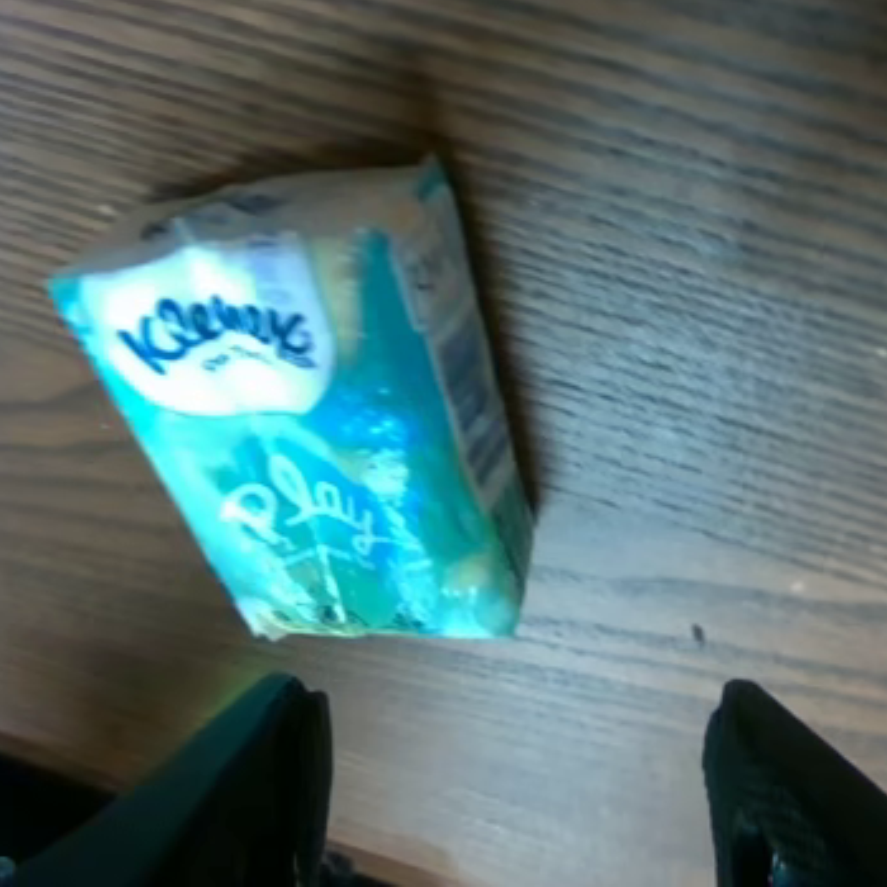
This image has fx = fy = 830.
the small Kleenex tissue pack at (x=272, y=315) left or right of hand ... Left.
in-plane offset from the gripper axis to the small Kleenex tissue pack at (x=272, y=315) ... Left 28mm, up 40mm.
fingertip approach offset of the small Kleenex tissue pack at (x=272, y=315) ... 27mm.
